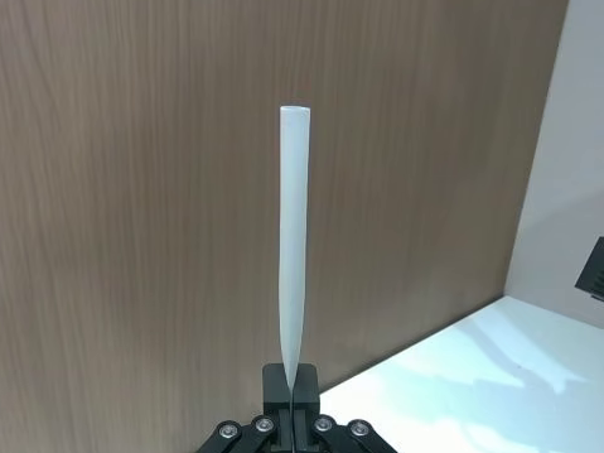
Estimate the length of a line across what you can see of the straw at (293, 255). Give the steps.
Actual size ≈ 9.1 cm
Endpoints: (292, 390), (295, 106)
Size in the image = √((295 - 292)² + (390 - 106)²) = 284 px
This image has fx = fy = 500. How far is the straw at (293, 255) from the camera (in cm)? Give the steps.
Depth = focal length × actual size / size in the image = 500 × 9.1 / 284 = 16.0 cm
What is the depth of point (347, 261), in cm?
49.8
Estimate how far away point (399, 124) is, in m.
0.48
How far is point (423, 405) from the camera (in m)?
0.53
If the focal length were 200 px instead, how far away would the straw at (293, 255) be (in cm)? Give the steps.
Depth = focal length × actual size / size in the image = 200 × 9.1 / 284 = 6.4 cm
